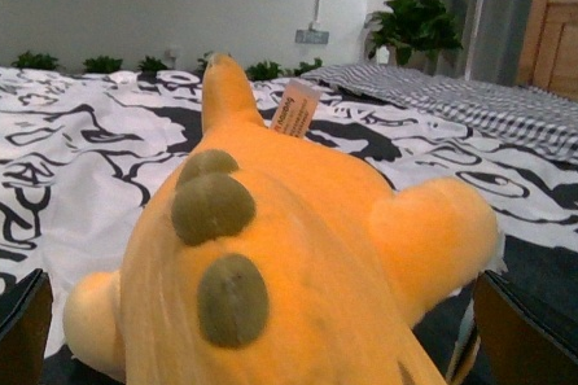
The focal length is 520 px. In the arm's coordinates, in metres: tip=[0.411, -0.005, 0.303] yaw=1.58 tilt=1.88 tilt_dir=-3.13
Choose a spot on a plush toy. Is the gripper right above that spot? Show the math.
Plush toy: pixel (320, 233)
Spot straight below the gripper: (254, 383)
Offset right in the image ≈ 0.021 m
Offset up in the image ≈ 0.047 m
Image right, in the arm's axes = (cos(yaw), sin(yaw)) = (cos(1.58), sin(1.58)) = (-0.009, 1.000)
Image up, in the arm's axes = (-sin(yaw), cos(yaw)) = (-1.000, -0.009)
Move = offset right × image right + offset up × image up = 0.021 × (-0.009, 1.000) + 0.047 × (-1.000, -0.009) = (-0.047, 0.021) m
Target = tip + move = (0.411, -0.005) + (-0.047, 0.021) = (0.364, 0.016) m
Length of the move = √((-0.047)² + 0.021²) = 0.051 m
Lined up (within 0.02 m)? 0.051 ≥ 0.02, so no
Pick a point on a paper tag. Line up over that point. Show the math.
Paper tag: pixel (294, 110)
Spot straight below the gripper: (254, 383)
Offset right in the image ≈ 0.037 m
Offset up in the image ≈ 0.210 m
Image right, in the arm's axes = (cos(yaw), sin(yaw)) = (cos(1.58), sin(1.58)) = (-0.009, 1.000)
Image up, in the arm's axes = (-sin(yaw), cos(yaw)) = (-1.000, -0.009)
Move = offset right × image right + offset up × image up = 0.037 × (-0.009, 1.000) + 0.210 × (-1.000, -0.009) = (-0.210, 0.035) m
Target = tip + move = (0.411, -0.005) + (-0.210, 0.035) = (0.201, 0.030) m
Length of the move = √((-0.210)² + 0.035²) = 0.213 m
Already lined up (within 0.02 m)? 0.213 ≥ 0.02, so no
